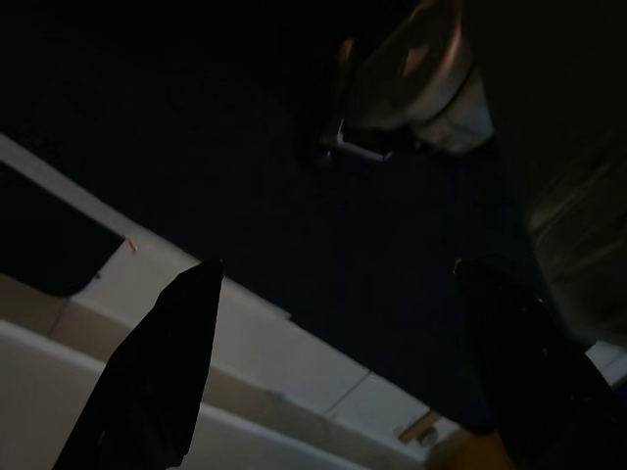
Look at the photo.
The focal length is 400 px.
What distance is point (291, 331) from the camera at? (Unit: cm) -> 68.4
Would point (148, 228) be more than 100 centimetres from the camera in this shot? -> No
Which one is more in the foreground, point (132, 229) or point (168, 432)? -> point (168, 432)
From the camera, how far is point (422, 109)? (Unit: cm) -> 26.2
depth of point (414, 392) relative to point (275, 311), how much more
(Unit: cm) -> 11.9
How far is point (148, 228) located from point (168, 432)? (Unit: cm) -> 51.4
